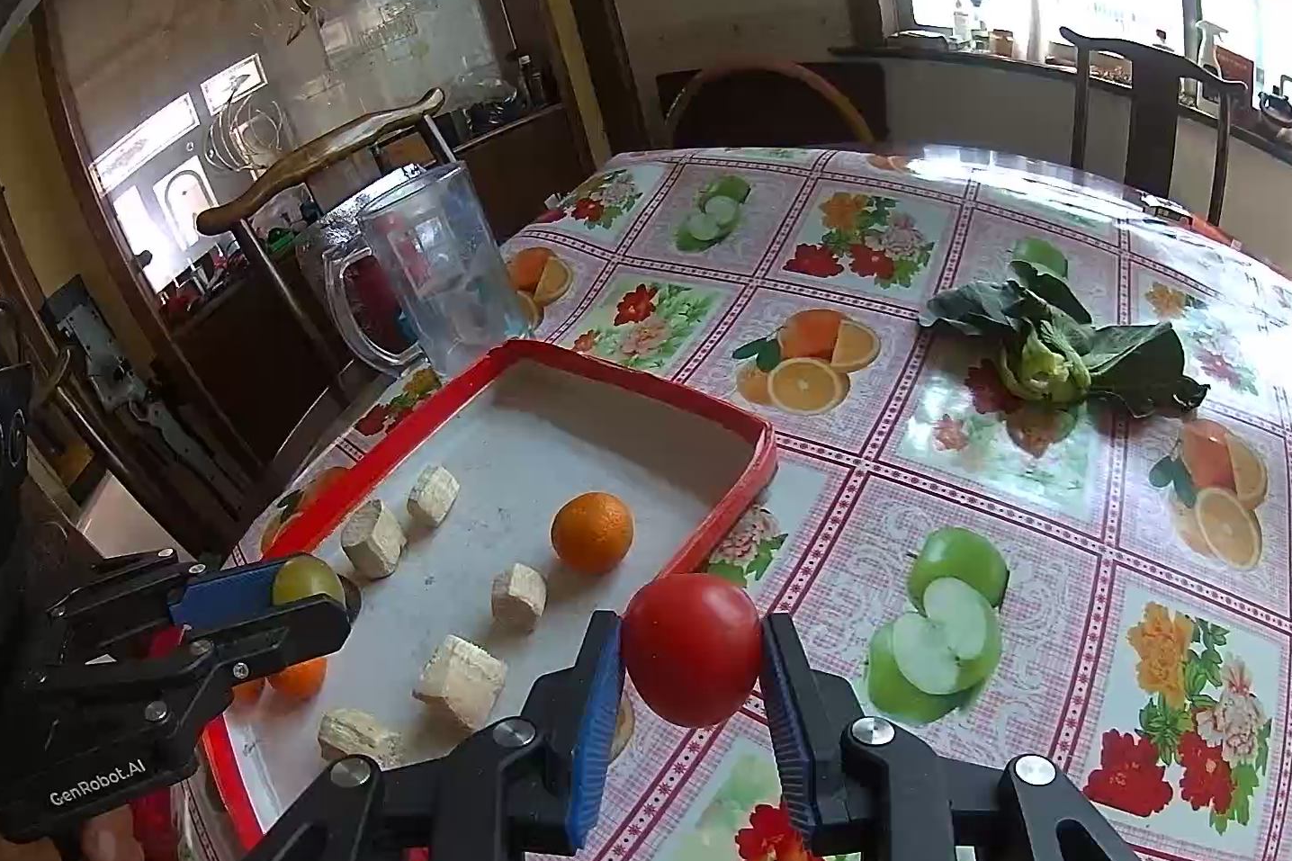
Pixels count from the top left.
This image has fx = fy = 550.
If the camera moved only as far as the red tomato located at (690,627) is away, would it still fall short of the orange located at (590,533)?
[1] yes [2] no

[1]

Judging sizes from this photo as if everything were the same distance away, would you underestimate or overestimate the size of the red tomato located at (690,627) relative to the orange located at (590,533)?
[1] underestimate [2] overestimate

[2]

